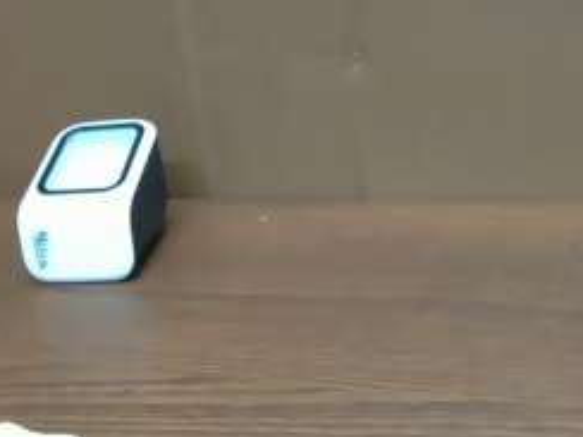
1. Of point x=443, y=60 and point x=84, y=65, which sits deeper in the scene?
Point x=84, y=65.
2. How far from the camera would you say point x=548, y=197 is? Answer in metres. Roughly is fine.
0.61 metres.
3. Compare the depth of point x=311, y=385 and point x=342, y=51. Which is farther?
Point x=342, y=51.
